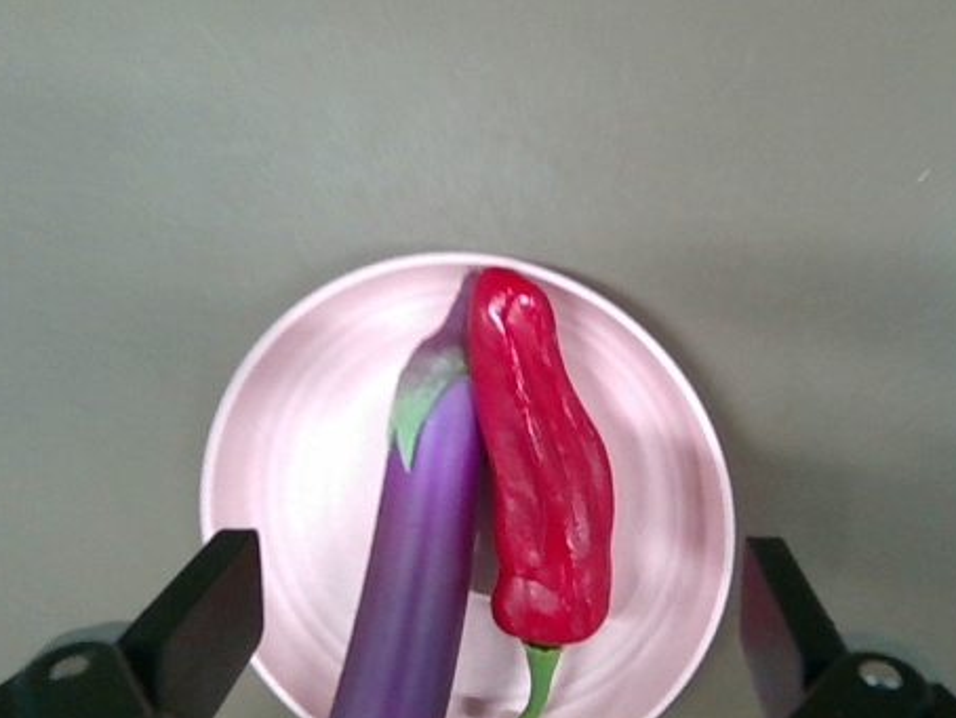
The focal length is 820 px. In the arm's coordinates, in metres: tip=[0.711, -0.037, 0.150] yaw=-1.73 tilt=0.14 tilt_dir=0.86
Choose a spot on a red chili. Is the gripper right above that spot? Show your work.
Red chili: at (538, 464)
Where the gripper would land: (564, 452)
Error right in the picture ≈ -0.009 m
Error up in the picture ≈ -0.003 m
Picture right, in the arm's axes = (cos(yaw), sin(yaw)) = (cos(-1.73), sin(-1.73)) = (-0.159, -0.987)
Picture up, in the arm's axes = (-sin(yaw), cos(yaw)) = (0.987, -0.159)
Move = error right * picture right + error up * picture up = -0.009 * (-0.159, -0.987) + (-0.003) * (0.987, -0.159) = (-0.002, 0.009) m
New position = tip + move = (0.711, -0.037) + (-0.002, 0.009) = (0.709, -0.028) m
Length of the move = sqrt((-0.002)^2 + 0.009^2) = 0.009 m
Lined up (within 0.02 m)? 0.009 < 0.02, so yes
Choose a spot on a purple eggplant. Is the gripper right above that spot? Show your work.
Purple eggplant: at (417, 582)
Where the gripper would land: (564, 452)
Error right in the picture ≈ -0.049 m
Error up in the picture ≈ -0.042 m
Picture right, in the arm's axes = (cos(yaw), sin(yaw)) = (cos(-1.73), sin(-1.73)) = (-0.159, -0.987)
Picture up, in the arm's axes = (-sin(yaw), cos(yaw)) = (0.987, -0.159)
Move = error right * picture right + error up * picture up = -0.049 * (-0.159, -0.987) + (-0.042) * (0.987, -0.159) = (-0.034, 0.055) m
New position = tip + move = (0.711, -0.037) + (-0.034, 0.055) = (0.677, 0.018) m
Length of the move = sqrt((-0.034)^2 + 0.055^2) = 0.065 m
Lined up (within 0.02 m)? 0.065 >= 0.02, so no
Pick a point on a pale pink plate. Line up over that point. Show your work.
Pale pink plate: at (304, 455)
Where the gripper would land: (564, 452)
Error right in the picture ≈ -0.108 m
Error up in the picture ≈ -0.010 m
Picture right, in the arm's axes = (cos(yaw), sin(yaw)) = (cos(-1.73), sin(-1.73)) = (-0.159, -0.987)
Picture up, in the arm's axes = (-sin(yaw), cos(yaw)) = (0.987, -0.159)
Move = error right * picture right + error up * picture up = -0.108 * (-0.159, -0.987) + (-0.010) * (0.987, -0.159) = (0.007, 0.108) m
New position = tip + move = (0.711, -0.037) + (0.007, 0.108) = (0.718, 0.071) m
Length of the move = sqrt(0.007^2 + 0.108^2) = 0.108 m
Lined up to begin with (within 0.02 m)? 0.108 >= 0.02, so no
